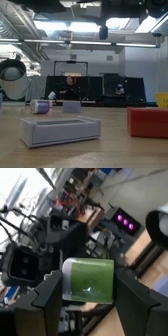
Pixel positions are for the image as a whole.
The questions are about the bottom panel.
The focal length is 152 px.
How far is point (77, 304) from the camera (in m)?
0.205
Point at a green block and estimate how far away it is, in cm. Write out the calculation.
Position in the image: (89, 281)
Edge pixels: (86, 301), (88, 258)
Apparent size = √((88 - 86)² + (301 - 258)²) = 43 px
Real size ≈ 2.9 cm
Distance = focal length × real size / apparent size = 152 × 2.9 / 43 = 10.3 cm
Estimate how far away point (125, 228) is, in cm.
233.8
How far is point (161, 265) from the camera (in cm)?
49.4
